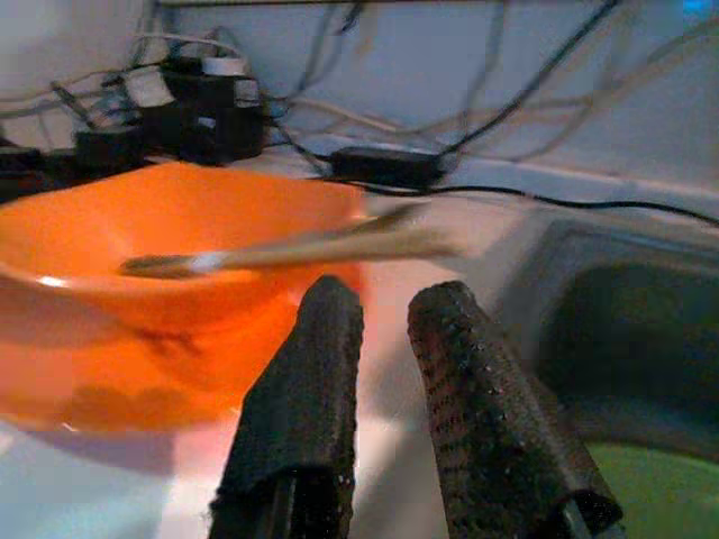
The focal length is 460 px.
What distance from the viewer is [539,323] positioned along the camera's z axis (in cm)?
27.9

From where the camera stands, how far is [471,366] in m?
0.07

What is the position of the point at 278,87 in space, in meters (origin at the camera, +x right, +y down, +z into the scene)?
(-0.111, -0.244, 0.617)

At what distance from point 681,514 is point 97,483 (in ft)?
1.12

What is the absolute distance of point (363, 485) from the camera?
6.61 inches

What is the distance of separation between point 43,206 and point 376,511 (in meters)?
0.24

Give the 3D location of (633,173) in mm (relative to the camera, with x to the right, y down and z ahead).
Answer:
(267, -89, 438)

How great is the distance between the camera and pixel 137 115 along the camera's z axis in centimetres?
57.6

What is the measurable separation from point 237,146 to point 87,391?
1.438ft

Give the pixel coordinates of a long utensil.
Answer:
[281, 248]

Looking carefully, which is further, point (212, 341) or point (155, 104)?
point (155, 104)

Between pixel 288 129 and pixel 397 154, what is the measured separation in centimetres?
17.7

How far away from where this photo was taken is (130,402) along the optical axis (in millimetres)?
200

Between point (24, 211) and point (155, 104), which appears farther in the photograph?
point (155, 104)

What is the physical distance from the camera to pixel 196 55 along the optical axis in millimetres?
631

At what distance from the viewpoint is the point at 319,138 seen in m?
0.60

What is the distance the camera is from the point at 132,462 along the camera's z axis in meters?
0.18

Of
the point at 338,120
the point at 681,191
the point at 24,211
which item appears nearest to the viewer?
the point at 24,211
